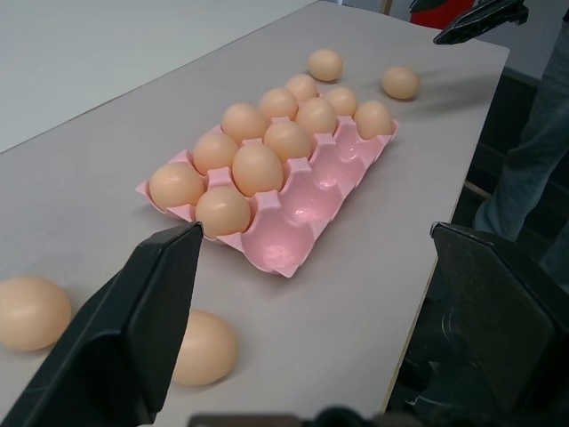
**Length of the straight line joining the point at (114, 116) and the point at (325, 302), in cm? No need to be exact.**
Roughly 28cm.

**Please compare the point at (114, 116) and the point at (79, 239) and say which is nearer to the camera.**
The point at (79, 239), I think.

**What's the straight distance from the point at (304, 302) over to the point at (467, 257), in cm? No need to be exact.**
They're about 16cm apart.

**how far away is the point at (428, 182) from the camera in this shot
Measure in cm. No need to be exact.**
I'd estimate 34cm.

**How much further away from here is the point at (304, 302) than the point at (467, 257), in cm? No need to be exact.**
Roughly 15cm.

